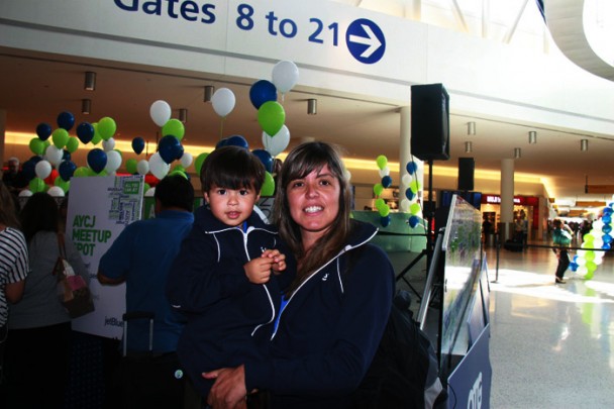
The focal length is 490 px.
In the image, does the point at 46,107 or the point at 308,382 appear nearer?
the point at 308,382

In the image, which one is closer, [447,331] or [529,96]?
[447,331]

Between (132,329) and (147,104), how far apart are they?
32.8ft

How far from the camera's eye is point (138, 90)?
9.99 m

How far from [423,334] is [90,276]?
235cm

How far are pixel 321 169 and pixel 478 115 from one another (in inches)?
427

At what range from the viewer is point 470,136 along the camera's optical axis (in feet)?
48.0

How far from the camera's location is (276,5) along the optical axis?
8703mm

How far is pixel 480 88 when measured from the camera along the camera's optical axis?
10766 millimetres

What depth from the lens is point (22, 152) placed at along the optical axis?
16781 millimetres

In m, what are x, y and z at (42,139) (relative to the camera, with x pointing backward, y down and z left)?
(-6.93, -0.91, 3.74)

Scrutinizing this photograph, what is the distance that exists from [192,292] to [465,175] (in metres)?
9.63

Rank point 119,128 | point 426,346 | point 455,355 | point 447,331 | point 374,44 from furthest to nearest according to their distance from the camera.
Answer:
1. point 119,128
2. point 374,44
3. point 455,355
4. point 447,331
5. point 426,346

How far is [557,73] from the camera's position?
38.7 ft

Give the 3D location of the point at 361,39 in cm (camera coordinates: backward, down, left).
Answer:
(-946, -318, -104)

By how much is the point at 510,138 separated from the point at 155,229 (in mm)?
14117

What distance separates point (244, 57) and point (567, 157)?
47.1 feet

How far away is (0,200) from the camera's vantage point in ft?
7.05

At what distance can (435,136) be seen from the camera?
5418mm

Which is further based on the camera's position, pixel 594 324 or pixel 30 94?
pixel 30 94

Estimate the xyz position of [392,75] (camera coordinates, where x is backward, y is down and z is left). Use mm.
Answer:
(-9781, -2581, -1704)

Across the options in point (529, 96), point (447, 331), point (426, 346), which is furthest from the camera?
point (529, 96)

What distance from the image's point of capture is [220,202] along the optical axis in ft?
4.27
